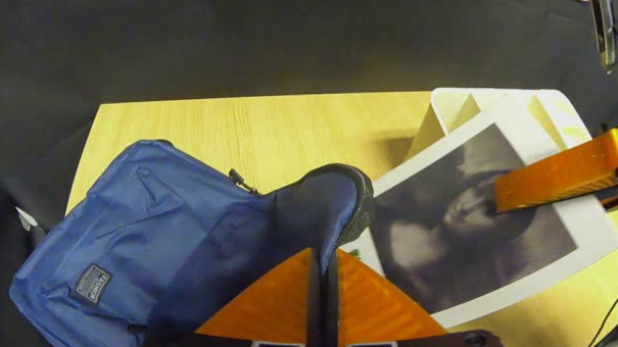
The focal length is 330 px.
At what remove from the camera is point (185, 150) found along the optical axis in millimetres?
552

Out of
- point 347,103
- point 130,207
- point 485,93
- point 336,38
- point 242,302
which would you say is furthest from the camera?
point 347,103

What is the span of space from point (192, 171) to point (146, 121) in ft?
0.887

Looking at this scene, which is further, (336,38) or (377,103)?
(377,103)

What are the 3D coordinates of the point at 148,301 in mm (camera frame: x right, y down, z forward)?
(-171, 166, 302)

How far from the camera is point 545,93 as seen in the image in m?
0.497

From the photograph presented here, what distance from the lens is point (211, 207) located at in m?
0.386

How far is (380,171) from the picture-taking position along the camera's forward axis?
22.58 inches

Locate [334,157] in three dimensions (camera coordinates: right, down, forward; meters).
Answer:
(0.046, -0.032, 0.583)

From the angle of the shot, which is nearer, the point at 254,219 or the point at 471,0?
the point at 254,219

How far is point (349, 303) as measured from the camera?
0.347ft

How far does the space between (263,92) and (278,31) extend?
0.558ft

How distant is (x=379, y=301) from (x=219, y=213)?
30.9 centimetres

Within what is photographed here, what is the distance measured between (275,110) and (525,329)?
0.660 m

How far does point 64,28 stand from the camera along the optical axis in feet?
1.269

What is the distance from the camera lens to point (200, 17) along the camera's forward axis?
0.452 m

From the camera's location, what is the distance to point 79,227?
31.0 cm

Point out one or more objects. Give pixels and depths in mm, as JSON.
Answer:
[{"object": "schoolbag", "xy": [141, 235], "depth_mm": 338}]
